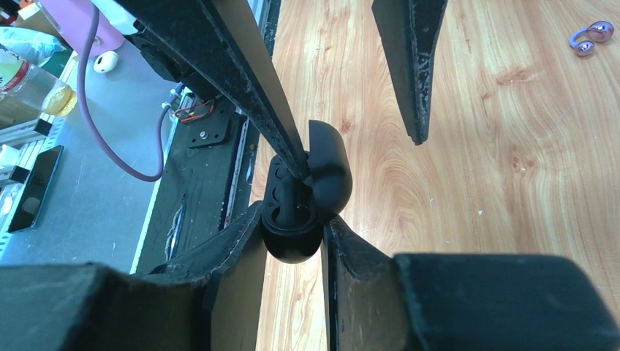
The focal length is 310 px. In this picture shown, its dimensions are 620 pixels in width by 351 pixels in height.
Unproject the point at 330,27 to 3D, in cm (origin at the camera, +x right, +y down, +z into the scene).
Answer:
(3.3, -20.3, 43.3)

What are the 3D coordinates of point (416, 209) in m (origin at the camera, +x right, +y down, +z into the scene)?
(0.100, 0.032, 0.285)

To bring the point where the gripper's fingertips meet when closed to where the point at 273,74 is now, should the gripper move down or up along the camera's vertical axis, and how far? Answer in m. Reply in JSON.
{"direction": "up", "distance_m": 0.055}

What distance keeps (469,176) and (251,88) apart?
0.805 feet

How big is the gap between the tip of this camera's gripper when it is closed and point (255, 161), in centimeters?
25.1

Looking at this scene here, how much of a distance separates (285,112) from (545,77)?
0.949ft

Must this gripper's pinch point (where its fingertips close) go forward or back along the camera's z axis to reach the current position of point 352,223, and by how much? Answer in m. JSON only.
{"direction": "forward", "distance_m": 0.155}

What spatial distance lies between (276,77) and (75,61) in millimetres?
870

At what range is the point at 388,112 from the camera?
1.112 feet

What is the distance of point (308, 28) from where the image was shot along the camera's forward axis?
451mm

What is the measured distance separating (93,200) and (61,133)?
0.839ft

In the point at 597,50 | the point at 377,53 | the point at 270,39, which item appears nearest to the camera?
the point at 597,50

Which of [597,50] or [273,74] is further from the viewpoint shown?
[597,50]

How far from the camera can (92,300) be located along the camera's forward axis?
0.03m

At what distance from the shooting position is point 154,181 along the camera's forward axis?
0.45 m

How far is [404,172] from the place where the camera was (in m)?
0.30

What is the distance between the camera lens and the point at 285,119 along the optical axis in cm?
11.3

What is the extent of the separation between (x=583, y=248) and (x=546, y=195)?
44 mm

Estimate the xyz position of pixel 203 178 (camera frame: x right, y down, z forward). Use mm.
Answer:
(-136, 6, 412)

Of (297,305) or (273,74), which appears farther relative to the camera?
(297,305)

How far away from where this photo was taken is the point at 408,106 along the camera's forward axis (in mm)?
111

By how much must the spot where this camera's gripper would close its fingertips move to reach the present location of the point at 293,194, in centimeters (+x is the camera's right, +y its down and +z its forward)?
(0.1, -1.0, -2.8)

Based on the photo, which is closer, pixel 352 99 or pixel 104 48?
pixel 352 99

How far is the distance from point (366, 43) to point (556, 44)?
19.3cm

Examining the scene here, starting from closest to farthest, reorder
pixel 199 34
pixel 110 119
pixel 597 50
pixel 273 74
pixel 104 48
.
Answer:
pixel 199 34
pixel 273 74
pixel 597 50
pixel 110 119
pixel 104 48

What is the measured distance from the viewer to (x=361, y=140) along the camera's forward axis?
339 millimetres

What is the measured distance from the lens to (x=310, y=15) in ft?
1.51
